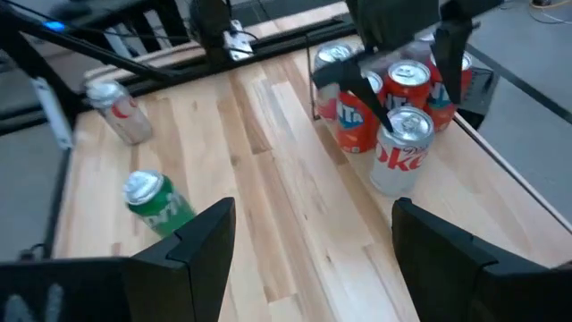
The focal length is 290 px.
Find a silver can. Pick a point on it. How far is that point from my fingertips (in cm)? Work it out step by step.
Where the fingertips would meet: at (318, 212), depth: about 10.9 cm
Silver can: at (403, 149), depth: about 34.7 cm
Ahead = object depth - fingertip depth = 34.7 - 10.9 = 23.8 cm
Right of the fingertips: about 12.6 cm
Down from the fingertips: about -3.4 cm
Total distance = sqrt(ahead^2 + right^2 + down^2) = sqrt(23.8^2 + 12.6^2 + (-3.4)^2) = 27.1 cm
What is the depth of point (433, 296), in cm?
7.8
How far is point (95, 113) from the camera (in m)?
0.686
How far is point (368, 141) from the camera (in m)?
0.454
